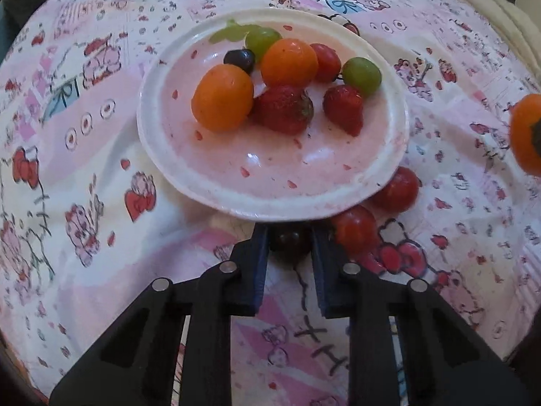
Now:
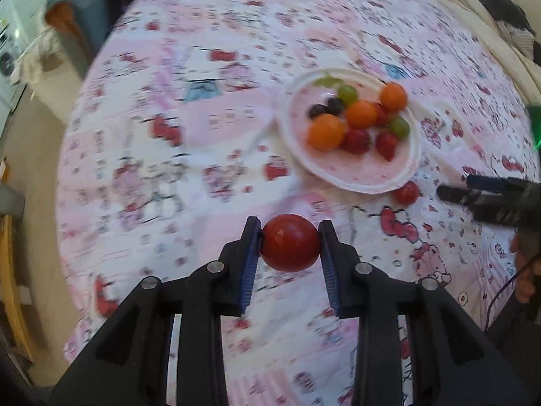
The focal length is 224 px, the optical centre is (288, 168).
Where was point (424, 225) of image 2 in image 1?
[433, 238]
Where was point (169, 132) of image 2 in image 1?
[29, 169]
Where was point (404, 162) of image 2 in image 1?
[381, 134]
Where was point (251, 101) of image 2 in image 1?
[110, 93]
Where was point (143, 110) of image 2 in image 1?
[9, 147]
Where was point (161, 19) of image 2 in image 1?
[47, 27]
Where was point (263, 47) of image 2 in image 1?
[147, 17]
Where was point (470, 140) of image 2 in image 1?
[468, 85]
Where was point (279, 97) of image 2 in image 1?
[147, 72]
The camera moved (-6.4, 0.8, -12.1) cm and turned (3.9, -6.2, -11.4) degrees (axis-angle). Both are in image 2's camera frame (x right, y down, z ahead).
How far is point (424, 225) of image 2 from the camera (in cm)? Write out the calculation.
In image 1: (433, 238)
Lens distortion: too large to triangulate
Depth by eye ≈ 23.3 cm
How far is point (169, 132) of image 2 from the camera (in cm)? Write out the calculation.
In image 1: (29, 169)
Lens distortion: too large to triangulate
Depth by eye ≈ 23.0 cm
